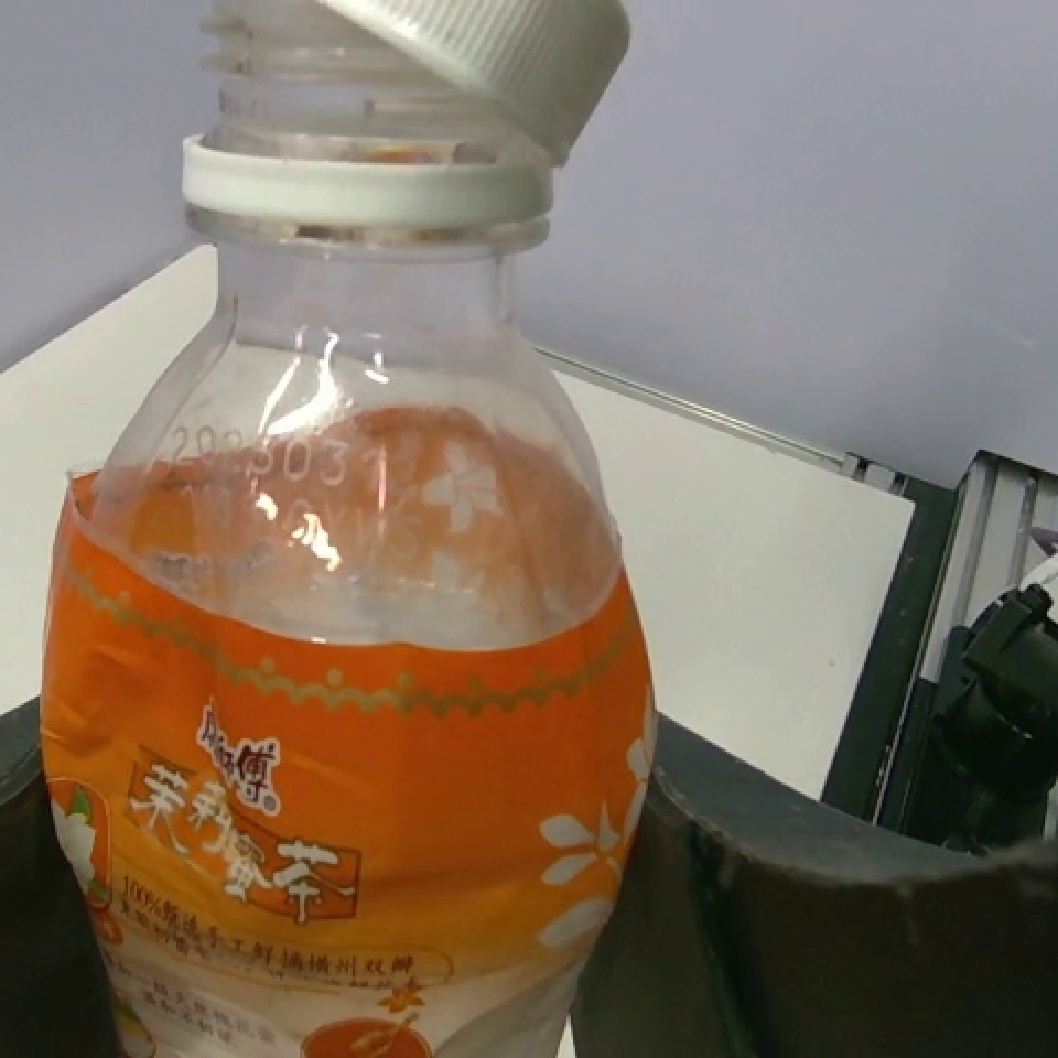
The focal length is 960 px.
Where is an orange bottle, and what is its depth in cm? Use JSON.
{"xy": [347, 715], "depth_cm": 7.0}
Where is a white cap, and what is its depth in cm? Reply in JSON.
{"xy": [530, 54], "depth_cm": 6.8}
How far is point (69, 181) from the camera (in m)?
0.80
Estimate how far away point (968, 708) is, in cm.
53.2
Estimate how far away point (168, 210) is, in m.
0.92
